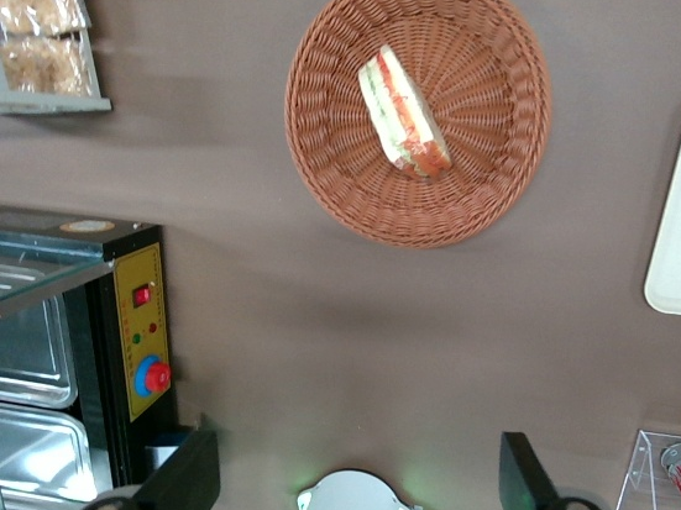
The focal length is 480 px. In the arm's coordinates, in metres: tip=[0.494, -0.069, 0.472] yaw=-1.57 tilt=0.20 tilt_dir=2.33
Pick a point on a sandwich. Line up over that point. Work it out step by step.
Sandwich: pixel (403, 110)
Going straight down, the gripper lands at: (439, 221)
Offset right in the picture ~ -0.034 m
Offset up in the picture ~ 0.123 m
Picture right, in the arm's axes = (cos(yaw), sin(yaw)) = (cos(-1.57), sin(-1.57)) = (0.001, -1.000)
Picture up, in the arm's axes = (-sin(yaw), cos(yaw)) = (1.000, 0.001)
Move = offset right * picture right + offset up * picture up = -0.034 * (0.001, -1.000) + 0.123 * (1.000, 0.001) = (0.123, 0.034) m
New position = tip + move = (0.494, -0.069) + (0.123, 0.034) = (0.617, -0.035) m
Distance to move = sqrt(0.123**2 + 0.034**2) = 0.128 m
Lined up already (within 0.02 m)? 0.128 >= 0.02, so no
